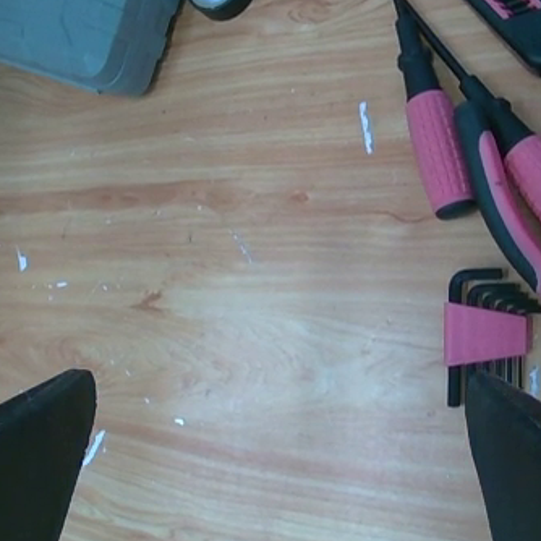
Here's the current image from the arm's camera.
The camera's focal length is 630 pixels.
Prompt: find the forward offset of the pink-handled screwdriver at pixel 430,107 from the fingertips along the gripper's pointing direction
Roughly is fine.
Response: 6 in

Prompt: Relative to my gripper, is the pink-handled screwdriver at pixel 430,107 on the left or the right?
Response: right

